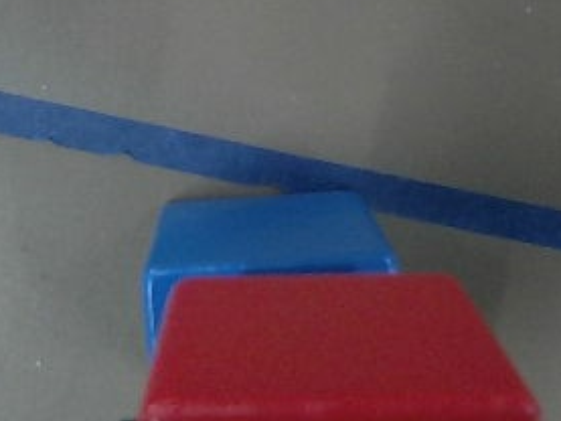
> What's the depth to the blue block located at 268,249 (mm)?
189mm
> Estimate depth: the surface at 527,306. I need it in mm.
238mm
> Tell me how far into the scene the surface at 98,173 sits, measured from the camera. I need it in mm.
223mm
> Which is closest to the camera between the surface at 258,347 and the surface at 476,114?
the surface at 258,347
> Say how much deeper the surface at 379,332 sits than the surface at 302,409. I need it in mm.
21mm
> What is the depth value of the surface at 418,150 (mm)?
226mm
